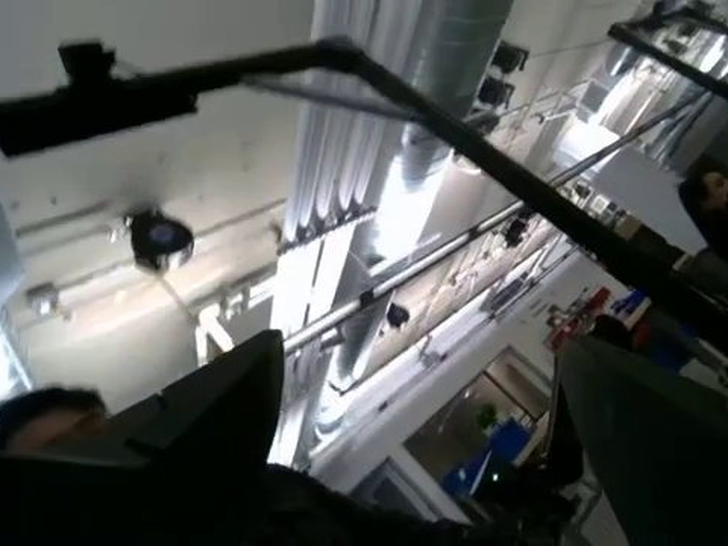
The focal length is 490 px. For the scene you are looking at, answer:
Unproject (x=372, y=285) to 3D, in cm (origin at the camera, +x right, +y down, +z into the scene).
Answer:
(6.4, 9.3, 360.0)

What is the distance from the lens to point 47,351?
2720 mm

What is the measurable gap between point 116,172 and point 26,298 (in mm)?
798

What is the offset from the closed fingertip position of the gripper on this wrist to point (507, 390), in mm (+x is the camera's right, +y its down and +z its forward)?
(1534, 1248, 5144)

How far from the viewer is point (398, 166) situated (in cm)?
285.0

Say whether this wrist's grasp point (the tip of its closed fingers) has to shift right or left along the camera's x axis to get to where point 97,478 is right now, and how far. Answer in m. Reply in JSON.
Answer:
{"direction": "left", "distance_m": 0.040}

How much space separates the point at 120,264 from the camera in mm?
2633

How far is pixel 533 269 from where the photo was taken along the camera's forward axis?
583.0cm

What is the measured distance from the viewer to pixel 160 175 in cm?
238.9

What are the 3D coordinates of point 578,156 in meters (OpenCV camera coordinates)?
(2.236, -1.208, 5.017)

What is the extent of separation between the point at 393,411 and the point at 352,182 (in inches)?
128.77

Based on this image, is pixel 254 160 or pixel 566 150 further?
pixel 566 150

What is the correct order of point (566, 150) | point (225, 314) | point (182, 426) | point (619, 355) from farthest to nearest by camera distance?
point (566, 150), point (225, 314), point (619, 355), point (182, 426)

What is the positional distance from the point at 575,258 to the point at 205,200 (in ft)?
15.762

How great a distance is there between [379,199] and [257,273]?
1014 mm

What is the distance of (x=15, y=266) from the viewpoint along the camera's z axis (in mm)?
1847

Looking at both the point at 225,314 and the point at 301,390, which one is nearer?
the point at 225,314

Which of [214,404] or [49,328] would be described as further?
[49,328]

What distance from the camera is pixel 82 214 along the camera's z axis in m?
2.292

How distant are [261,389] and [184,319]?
11.033 feet

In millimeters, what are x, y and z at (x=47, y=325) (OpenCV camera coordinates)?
(-1646, 273, 2604)

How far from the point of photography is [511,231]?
509.3cm

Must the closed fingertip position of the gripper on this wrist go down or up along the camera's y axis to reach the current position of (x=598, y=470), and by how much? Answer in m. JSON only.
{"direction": "down", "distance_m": 0.019}

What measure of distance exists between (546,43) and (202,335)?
332.7cm

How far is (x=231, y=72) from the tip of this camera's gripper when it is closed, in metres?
0.735

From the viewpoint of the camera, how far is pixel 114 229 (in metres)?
2.456

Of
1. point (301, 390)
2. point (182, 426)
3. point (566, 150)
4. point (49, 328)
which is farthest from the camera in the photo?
point (566, 150)
